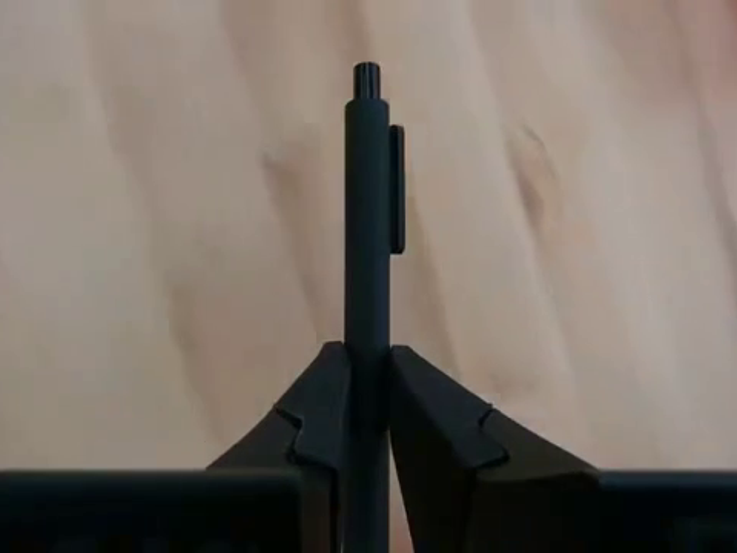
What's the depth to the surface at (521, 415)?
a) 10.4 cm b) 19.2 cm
b
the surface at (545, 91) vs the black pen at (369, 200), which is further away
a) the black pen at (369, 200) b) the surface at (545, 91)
b
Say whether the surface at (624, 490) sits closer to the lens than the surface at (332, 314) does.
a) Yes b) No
a
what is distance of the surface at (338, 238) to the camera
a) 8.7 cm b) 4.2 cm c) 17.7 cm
c
